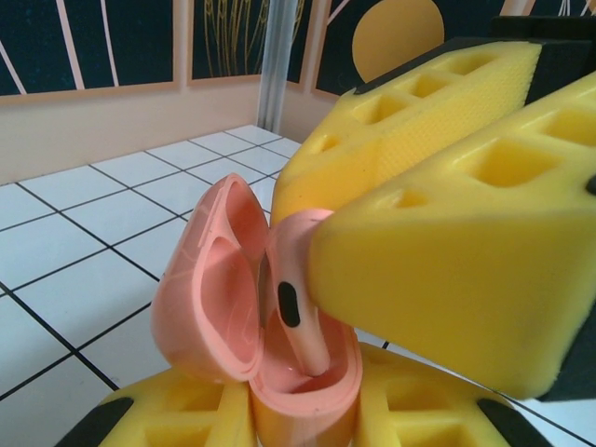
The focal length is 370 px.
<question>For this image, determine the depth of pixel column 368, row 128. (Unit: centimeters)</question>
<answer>~7.2 centimeters</answer>
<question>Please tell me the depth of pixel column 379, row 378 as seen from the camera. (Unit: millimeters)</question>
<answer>~69 millimeters</answer>
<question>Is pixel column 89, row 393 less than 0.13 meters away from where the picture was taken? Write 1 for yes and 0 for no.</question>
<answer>0</answer>
